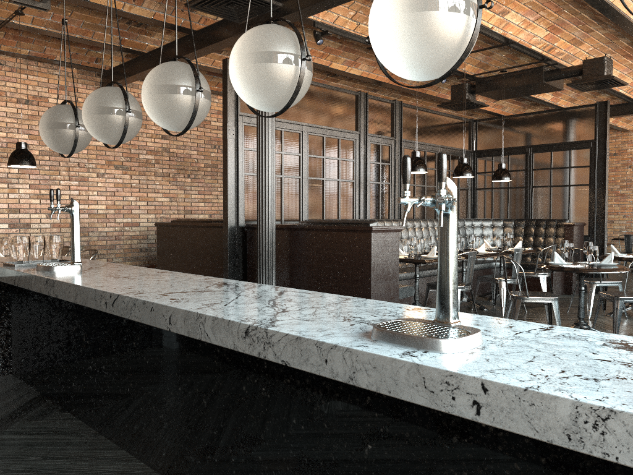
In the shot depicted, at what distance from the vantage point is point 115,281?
2.94 m

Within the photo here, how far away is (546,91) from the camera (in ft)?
28.2

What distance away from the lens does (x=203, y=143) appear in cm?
1011

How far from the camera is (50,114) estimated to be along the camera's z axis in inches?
143

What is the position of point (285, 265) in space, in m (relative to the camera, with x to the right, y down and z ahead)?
(-0.34, 0.31, 6.06)

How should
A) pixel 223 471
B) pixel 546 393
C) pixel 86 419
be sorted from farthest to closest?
pixel 86 419 > pixel 223 471 > pixel 546 393

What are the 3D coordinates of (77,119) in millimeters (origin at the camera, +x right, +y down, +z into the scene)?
(-1581, -784, 3629)

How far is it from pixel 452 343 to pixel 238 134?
5494 mm

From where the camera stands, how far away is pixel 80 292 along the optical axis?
2.79 meters

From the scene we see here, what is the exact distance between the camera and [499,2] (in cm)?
612

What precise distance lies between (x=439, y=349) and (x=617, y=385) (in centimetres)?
41

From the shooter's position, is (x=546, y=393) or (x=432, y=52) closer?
(x=546, y=393)

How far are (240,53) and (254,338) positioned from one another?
1076mm

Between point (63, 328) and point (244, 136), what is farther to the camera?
point (244, 136)

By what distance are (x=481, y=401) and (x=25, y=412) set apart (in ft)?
10.8

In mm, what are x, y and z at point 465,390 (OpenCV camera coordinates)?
(334, 343, 1230)

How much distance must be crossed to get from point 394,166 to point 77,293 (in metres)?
6.55

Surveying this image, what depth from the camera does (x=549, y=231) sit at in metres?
9.03

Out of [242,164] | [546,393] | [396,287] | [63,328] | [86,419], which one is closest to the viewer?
[546,393]

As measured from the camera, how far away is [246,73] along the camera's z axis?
2079mm

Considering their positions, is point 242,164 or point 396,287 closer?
point 396,287

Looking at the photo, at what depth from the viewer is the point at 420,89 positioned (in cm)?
985

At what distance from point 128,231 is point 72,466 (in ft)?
22.3
